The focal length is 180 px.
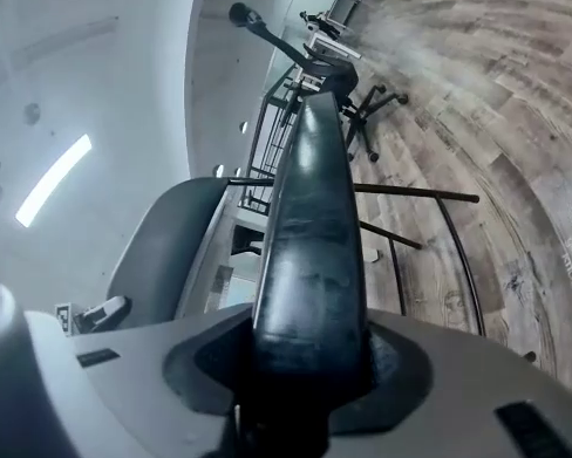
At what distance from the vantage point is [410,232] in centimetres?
65.2

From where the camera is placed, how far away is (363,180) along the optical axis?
1.119 m

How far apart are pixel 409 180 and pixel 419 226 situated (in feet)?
0.804

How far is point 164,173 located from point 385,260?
467.3 centimetres

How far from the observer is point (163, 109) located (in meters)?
2.324

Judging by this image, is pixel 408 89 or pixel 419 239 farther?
pixel 408 89

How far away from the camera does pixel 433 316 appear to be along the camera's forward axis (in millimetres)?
455

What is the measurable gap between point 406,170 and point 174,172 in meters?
4.411

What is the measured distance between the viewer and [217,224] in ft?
1.939

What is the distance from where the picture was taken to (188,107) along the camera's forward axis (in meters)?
2.386

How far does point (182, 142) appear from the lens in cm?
290.1

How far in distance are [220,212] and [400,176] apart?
2.829 ft

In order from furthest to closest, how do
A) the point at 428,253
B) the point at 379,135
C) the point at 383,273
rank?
the point at 379,135 → the point at 383,273 → the point at 428,253

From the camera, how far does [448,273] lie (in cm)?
45.0

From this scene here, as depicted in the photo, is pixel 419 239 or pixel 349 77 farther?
pixel 349 77

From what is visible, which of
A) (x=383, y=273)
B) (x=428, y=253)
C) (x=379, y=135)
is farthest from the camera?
(x=379, y=135)

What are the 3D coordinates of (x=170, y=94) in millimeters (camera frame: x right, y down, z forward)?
(-1858, -2092, 2099)

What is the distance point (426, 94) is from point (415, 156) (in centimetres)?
40.9

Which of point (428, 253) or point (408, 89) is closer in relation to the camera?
point (428, 253)

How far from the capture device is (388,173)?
87.9 cm

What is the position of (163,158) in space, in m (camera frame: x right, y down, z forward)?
(-2.677, -1.489, 3.280)

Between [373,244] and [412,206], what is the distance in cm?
28.0

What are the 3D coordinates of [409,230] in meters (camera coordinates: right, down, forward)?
(0.525, 0.010, 0.660)
